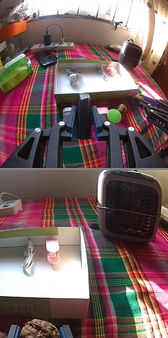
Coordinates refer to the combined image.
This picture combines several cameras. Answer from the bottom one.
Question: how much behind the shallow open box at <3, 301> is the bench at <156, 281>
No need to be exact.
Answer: Close to 85 millimeters.

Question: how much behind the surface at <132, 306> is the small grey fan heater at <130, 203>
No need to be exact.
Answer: Close to 80 millimeters.

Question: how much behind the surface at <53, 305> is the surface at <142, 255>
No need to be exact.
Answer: Close to 131 millimeters.

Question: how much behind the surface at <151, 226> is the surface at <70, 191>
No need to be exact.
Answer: Close to 294 millimeters.

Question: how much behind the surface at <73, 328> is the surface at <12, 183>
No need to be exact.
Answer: Close to 365 millimeters.

